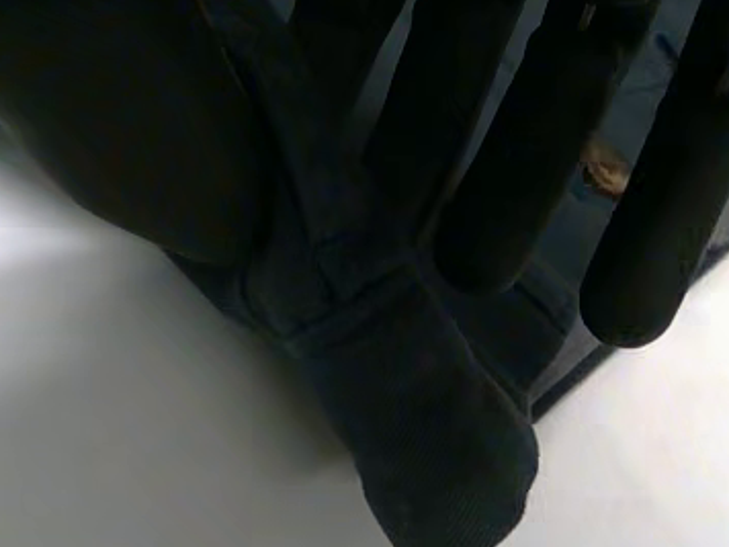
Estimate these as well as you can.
Prompt: what is distance of the point at x=603, y=431 to the camera
Response: Approximately 18.4 centimeters

Prompt: Range to the point at x=173, y=513?
Response: Approximately 13.0 centimeters

Prompt: For the log: distance between the point at x=35, y=193 and the point at x=173, y=513?
Response: Approximately 6.9 centimeters

Prompt: Say the depth of the point at x=97, y=472.
Response: Approximately 12.9 centimeters

